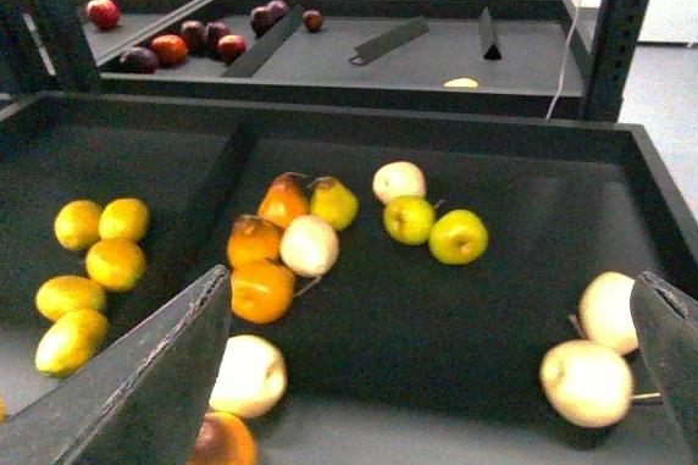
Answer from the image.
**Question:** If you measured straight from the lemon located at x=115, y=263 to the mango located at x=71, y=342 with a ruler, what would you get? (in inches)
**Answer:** 4.8

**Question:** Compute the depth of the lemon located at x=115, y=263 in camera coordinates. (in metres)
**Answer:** 0.628

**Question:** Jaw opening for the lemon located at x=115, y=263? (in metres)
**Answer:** 0.073

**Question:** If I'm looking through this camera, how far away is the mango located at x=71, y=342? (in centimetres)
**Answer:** 53.0

